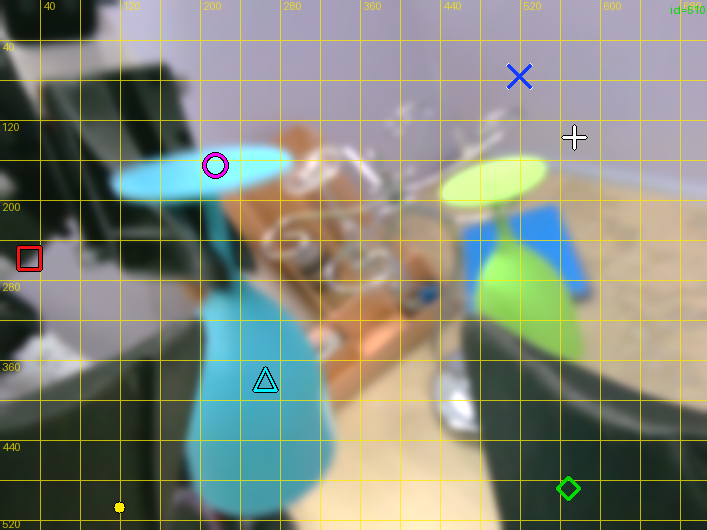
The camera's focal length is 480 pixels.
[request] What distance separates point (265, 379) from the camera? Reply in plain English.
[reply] 21.8 cm from the camera.
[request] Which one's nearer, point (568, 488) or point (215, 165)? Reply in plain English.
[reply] That would be point (568, 488).
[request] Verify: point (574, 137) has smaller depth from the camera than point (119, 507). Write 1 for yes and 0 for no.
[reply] 0
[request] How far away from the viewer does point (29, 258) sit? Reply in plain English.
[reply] Looks like 35.7 cm.
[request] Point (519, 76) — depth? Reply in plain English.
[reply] It's 83.2 cm away.
